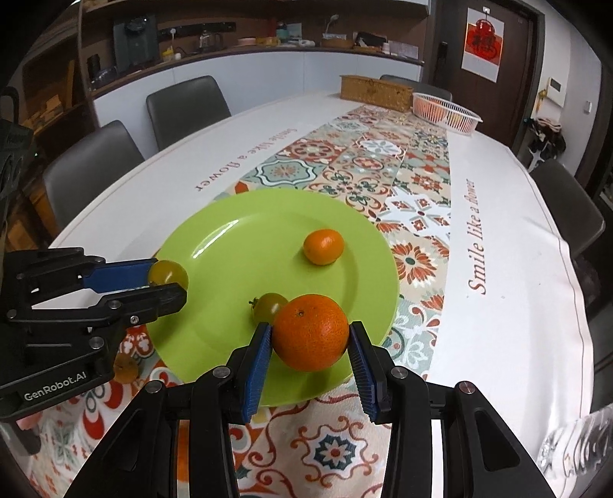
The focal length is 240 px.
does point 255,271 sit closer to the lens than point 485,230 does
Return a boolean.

true

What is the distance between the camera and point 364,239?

The depth is 21.2 centimetres.

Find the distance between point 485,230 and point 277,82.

Approximately 158.9 centimetres.

